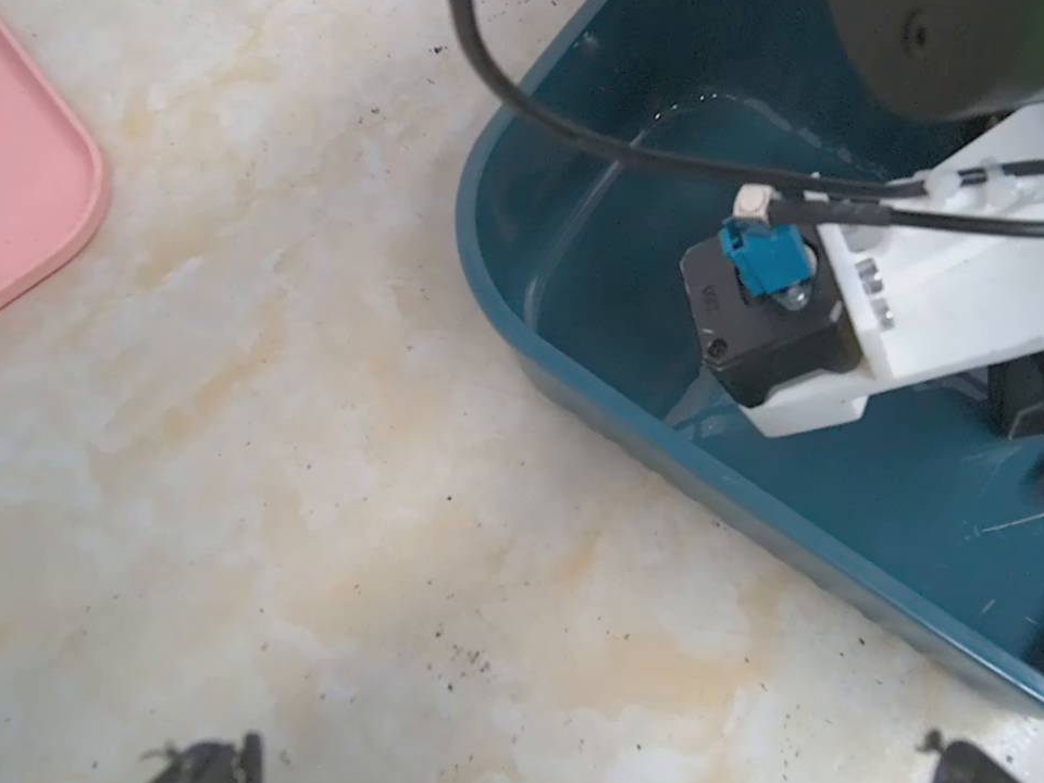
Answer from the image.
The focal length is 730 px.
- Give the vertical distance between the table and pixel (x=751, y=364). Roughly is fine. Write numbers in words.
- eighty-two millimetres
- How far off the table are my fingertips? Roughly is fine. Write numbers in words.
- one hundred twenty-four millimetres
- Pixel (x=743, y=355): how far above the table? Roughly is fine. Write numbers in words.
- eighty-four millimetres
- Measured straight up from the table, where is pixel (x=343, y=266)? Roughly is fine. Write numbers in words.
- zero millimetres
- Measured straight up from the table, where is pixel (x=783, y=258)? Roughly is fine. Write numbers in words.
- ninety-eight millimetres
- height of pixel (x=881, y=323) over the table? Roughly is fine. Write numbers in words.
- ninety-two millimetres
